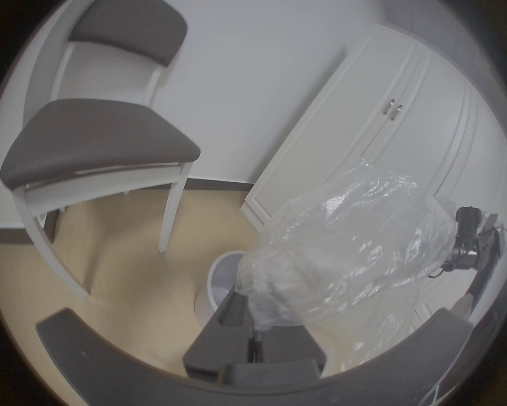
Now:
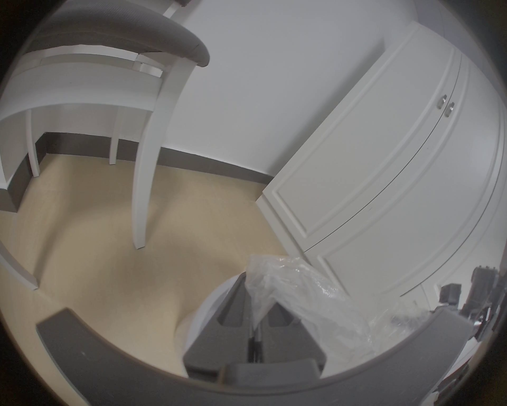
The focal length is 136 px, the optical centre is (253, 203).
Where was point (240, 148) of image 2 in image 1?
[223, 167]
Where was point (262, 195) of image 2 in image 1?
[245, 202]
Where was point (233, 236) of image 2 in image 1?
[225, 236]
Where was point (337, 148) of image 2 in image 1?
[297, 161]
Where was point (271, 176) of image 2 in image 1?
[251, 184]
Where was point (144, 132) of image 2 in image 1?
[173, 189]
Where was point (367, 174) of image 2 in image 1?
[320, 180]
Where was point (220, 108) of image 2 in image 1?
[204, 141]
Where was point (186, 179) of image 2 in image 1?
[184, 198]
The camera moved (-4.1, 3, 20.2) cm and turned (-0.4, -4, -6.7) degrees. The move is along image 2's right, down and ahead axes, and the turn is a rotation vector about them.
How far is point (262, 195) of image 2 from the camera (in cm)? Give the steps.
Match in image 1: (245, 202)
Lens distortion: small
Corrected for the turn = (245, 202) rotated by (0.4, 4, 6.7) degrees = (255, 201)
Shift in x = 255 - 262 = -7 px, too small to triangulate
Estimated depth ~ 80.3 cm
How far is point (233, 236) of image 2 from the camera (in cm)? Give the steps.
Match in image 1: (225, 236)
Lens distortion: small
Corrected for the turn = (225, 236) rotated by (0.4, 4, 6.7) degrees = (231, 232)
Shift in y = 232 - 236 = -4 px, too small to triangulate
Estimated depth ~ 54.3 cm
